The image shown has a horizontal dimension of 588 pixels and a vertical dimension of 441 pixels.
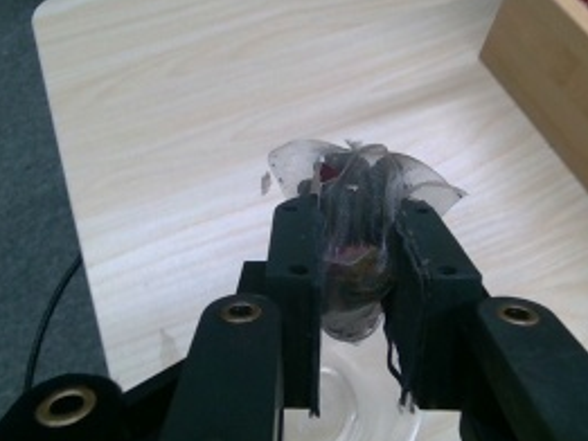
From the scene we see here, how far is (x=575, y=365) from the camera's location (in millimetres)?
60

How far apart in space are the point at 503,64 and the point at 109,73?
271mm

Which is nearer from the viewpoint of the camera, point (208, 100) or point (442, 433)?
point (442, 433)

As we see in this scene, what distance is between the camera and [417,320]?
3.14 inches

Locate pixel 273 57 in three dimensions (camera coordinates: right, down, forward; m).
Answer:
(-0.014, -0.117, 0.349)

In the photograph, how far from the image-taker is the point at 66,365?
2.947ft

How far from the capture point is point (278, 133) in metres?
0.317

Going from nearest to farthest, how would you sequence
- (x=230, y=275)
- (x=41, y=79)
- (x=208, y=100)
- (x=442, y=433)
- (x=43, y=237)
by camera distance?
(x=442, y=433), (x=230, y=275), (x=208, y=100), (x=43, y=237), (x=41, y=79)

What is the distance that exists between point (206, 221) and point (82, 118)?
4.66 inches

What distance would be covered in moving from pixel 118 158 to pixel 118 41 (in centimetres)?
10.5

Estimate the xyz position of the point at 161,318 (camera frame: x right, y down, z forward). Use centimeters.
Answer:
(-7.0, 5.2, 26.2)

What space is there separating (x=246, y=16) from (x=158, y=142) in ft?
0.419

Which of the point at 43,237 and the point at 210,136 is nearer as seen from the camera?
the point at 210,136

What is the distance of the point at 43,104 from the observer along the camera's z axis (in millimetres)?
1187

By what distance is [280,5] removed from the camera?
14.74 inches

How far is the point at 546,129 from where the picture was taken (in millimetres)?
307

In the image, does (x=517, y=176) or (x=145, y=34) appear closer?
(x=517, y=176)

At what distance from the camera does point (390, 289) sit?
0.312 ft

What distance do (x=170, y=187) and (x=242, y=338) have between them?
245 mm

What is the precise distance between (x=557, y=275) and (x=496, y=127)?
10.6 centimetres

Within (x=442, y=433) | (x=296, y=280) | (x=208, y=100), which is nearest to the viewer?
(x=296, y=280)

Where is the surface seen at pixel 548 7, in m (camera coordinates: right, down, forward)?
(0.145, -0.122, 0.271)

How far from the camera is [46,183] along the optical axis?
107.9 cm
